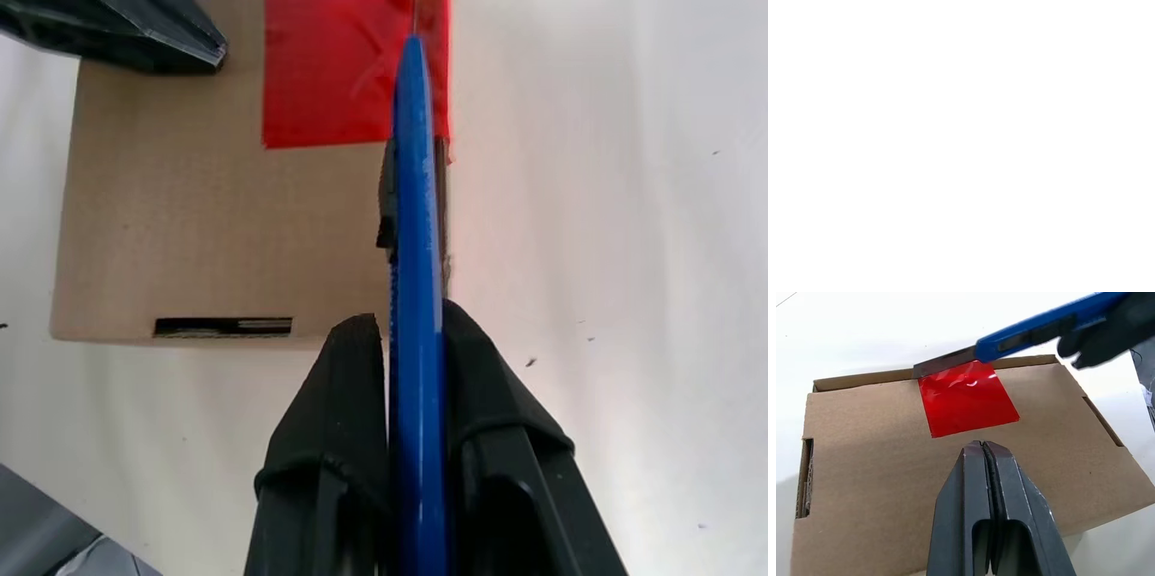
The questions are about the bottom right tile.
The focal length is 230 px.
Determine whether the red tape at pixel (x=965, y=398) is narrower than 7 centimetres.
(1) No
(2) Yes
(2) Yes
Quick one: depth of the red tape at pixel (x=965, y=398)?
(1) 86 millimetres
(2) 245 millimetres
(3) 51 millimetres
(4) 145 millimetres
(4) 145 millimetres
